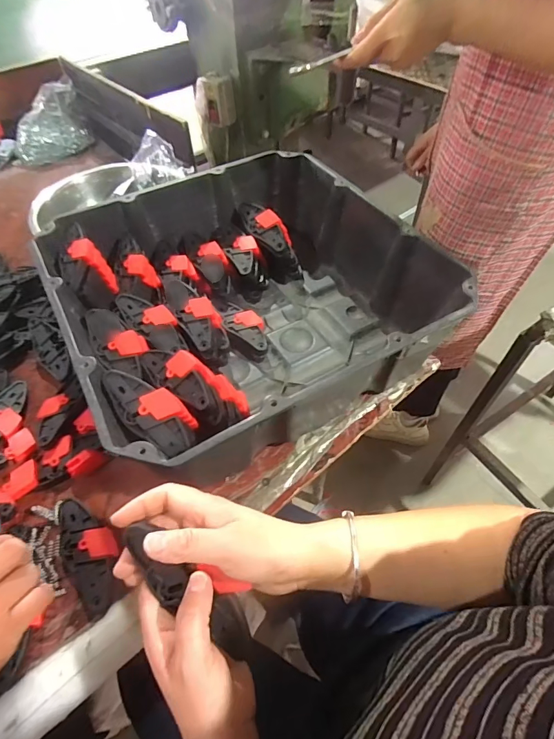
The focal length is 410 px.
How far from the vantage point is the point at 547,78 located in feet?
1.68

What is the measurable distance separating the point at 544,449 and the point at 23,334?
1426mm

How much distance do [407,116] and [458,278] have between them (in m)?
2.13

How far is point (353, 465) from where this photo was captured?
1.24 meters

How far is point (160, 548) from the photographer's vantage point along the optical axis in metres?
0.28

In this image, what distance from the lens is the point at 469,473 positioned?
3.903 feet

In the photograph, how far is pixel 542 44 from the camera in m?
0.45

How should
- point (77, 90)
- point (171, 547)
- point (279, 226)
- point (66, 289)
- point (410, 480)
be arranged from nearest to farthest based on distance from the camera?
point (171, 547)
point (66, 289)
point (279, 226)
point (77, 90)
point (410, 480)

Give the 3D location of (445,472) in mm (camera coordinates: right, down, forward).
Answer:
(491, 301, 1197)

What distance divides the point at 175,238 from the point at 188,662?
587 mm

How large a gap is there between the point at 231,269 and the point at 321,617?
0.51 metres

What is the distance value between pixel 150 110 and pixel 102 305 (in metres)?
0.49

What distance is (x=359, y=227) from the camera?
0.62m

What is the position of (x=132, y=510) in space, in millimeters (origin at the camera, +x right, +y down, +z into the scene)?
(-112, 109, 315)

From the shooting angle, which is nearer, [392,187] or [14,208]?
[14,208]

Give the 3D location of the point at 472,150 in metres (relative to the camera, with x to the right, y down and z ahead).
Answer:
(0.290, -0.324, 0.607)

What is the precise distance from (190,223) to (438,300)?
1.339 feet

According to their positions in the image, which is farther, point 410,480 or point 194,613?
point 410,480

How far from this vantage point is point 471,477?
118.0 cm

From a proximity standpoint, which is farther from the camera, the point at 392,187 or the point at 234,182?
the point at 392,187

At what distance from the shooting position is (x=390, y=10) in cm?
47.4

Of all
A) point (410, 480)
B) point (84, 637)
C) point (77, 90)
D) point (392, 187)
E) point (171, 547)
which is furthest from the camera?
point (392, 187)

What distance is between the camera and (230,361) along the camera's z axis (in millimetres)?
594
